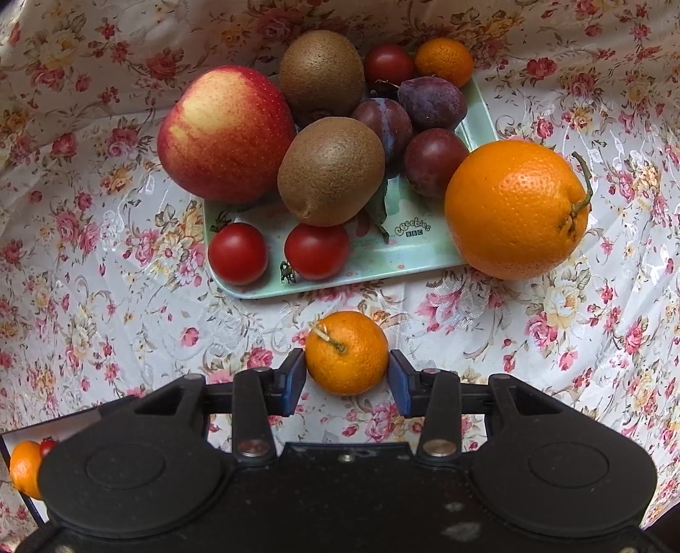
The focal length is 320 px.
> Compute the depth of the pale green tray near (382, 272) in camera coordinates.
Looking through the camera, the pale green tray near (382, 272) is about 0.169 metres away.
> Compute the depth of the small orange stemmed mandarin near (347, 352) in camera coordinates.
Looking through the camera, the small orange stemmed mandarin near (347, 352) is about 0.145 metres away.
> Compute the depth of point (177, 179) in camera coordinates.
Looking through the camera, point (177, 179) is about 0.135 metres away.
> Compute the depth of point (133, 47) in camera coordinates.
Looking through the camera, point (133, 47) is about 0.124 metres away.
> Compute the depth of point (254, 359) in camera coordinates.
Looking through the camera, point (254, 359) is about 0.180 metres away.
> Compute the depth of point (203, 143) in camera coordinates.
Looking through the camera, point (203, 143) is about 0.120 metres away.
